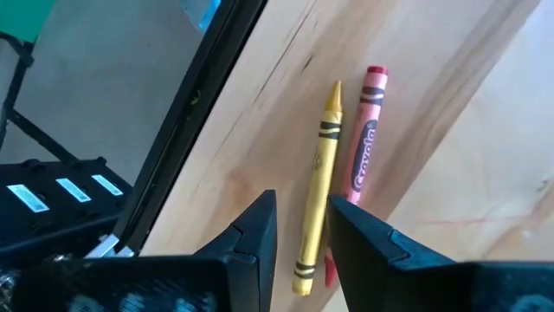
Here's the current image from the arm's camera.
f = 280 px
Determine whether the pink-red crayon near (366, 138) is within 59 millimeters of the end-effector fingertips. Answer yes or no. yes
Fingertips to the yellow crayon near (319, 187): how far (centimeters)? 1.4 centimeters
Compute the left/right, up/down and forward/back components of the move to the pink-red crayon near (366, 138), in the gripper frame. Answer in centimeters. right: 2.4 centimeters; up: 2.2 centimeters; forward: 1.4 centimeters
